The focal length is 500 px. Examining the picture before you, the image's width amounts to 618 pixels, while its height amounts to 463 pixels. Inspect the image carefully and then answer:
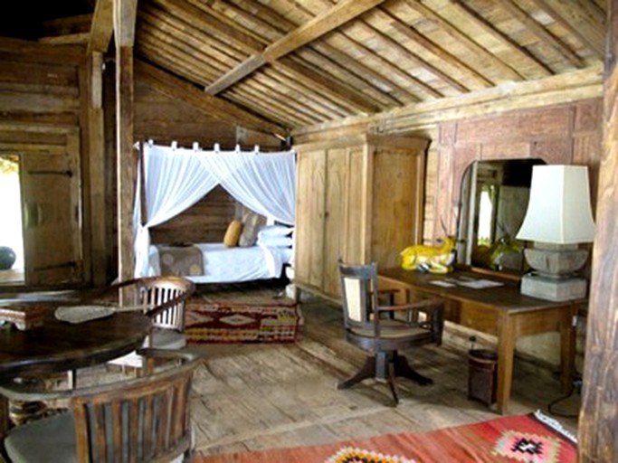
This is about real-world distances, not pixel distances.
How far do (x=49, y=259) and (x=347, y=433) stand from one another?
5.25 meters

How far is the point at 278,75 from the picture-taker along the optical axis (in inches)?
221

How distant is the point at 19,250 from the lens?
8938 millimetres

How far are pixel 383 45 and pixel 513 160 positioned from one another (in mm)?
1401

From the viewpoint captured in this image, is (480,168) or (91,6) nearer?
(480,168)

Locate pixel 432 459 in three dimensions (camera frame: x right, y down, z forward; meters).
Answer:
(0.62, 1.15, 2.52)

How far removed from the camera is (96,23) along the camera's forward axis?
5.45 meters

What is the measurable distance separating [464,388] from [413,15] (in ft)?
8.65

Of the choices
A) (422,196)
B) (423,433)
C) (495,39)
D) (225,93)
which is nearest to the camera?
(423,433)

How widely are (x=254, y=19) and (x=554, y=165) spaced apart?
2.80 m

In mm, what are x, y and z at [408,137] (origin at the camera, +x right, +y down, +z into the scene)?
(926, -871, 4672)

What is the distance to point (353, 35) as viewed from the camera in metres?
4.16

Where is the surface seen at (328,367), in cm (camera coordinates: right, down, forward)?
(15, 104, 383)

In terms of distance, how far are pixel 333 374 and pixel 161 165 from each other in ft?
12.1

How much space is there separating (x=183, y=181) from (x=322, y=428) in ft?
13.9

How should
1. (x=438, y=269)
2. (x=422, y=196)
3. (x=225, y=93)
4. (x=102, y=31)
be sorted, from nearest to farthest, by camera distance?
1. (x=438, y=269)
2. (x=422, y=196)
3. (x=102, y=31)
4. (x=225, y=93)

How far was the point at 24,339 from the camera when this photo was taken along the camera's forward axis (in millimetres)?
2096

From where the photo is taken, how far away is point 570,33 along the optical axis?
9.99ft

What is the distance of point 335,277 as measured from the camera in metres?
5.12

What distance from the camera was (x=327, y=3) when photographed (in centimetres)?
387

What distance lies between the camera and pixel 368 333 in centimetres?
320

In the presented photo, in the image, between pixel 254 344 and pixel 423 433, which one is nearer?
pixel 423 433

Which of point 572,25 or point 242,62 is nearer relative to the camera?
point 572,25
